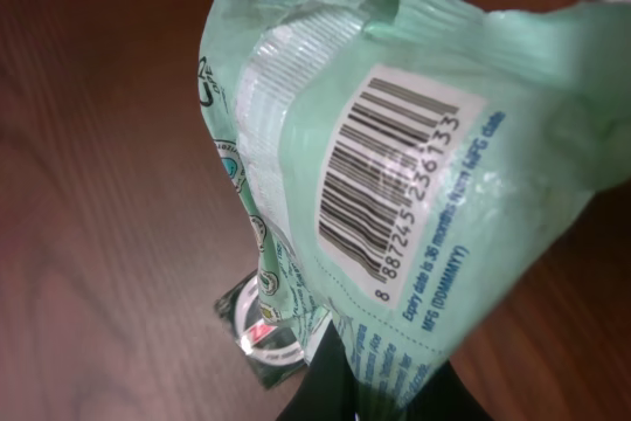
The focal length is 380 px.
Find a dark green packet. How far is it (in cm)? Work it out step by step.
Location: (268, 343)
Edge pixels: (233, 288), (289, 375)
Size in pixels = √((289 - 233)² + (375 - 288)²) = 103 px
Actual size ≈ 6.3 cm
Distance from the camera = focal length × actual size / size in pixels = 380 × 6.3 / 103 = 23.2 cm
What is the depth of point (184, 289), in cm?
25.8
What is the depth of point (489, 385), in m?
0.223
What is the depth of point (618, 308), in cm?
21.7
